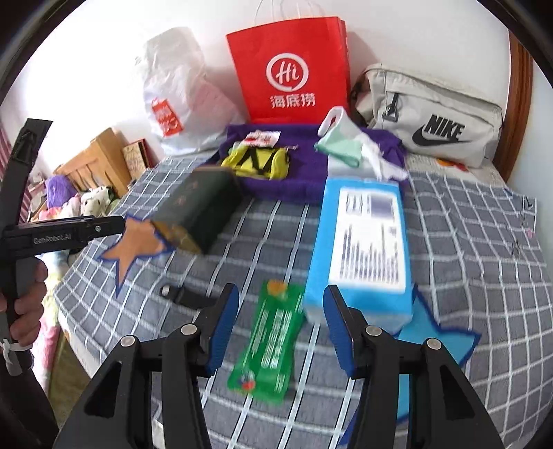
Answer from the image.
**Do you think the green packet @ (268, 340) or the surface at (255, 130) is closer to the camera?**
the green packet @ (268, 340)

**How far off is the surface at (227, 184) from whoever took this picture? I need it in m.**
0.282 m

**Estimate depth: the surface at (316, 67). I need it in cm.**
30.8 cm

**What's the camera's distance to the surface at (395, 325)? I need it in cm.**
15.0 cm

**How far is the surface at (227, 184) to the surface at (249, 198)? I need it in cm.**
5.3 cm

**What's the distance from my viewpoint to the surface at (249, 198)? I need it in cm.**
32.7 cm

